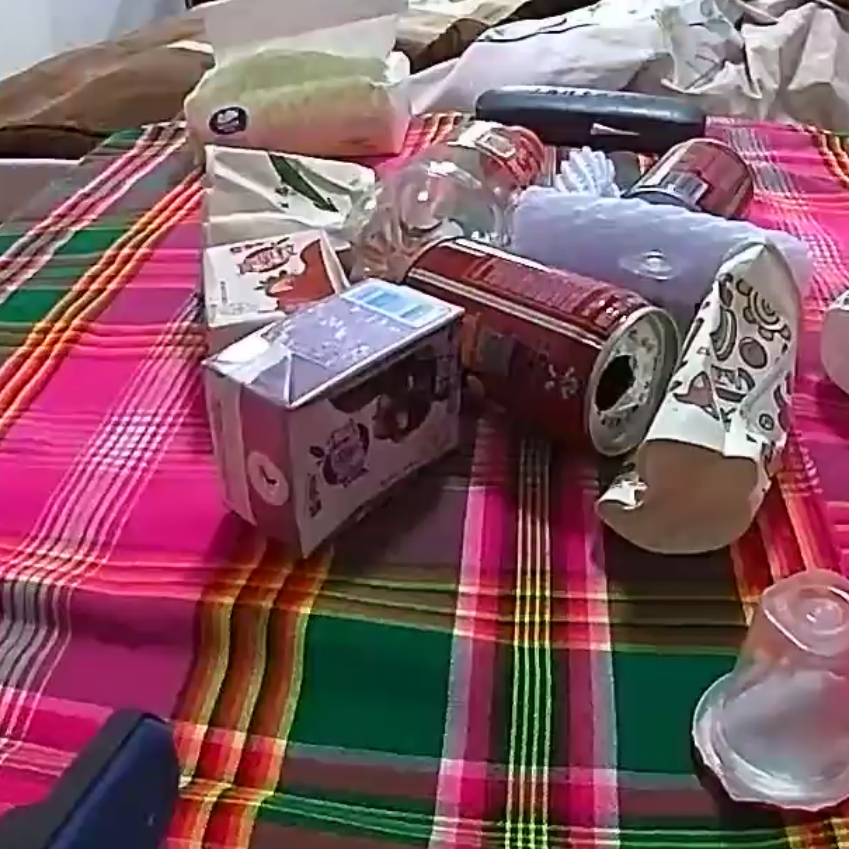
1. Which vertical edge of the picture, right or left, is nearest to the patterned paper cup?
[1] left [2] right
[2] right
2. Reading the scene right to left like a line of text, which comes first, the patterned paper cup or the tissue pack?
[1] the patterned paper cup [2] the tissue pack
[1] the patterned paper cup
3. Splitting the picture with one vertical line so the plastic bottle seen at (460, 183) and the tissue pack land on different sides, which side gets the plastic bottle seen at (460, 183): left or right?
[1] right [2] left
[1] right
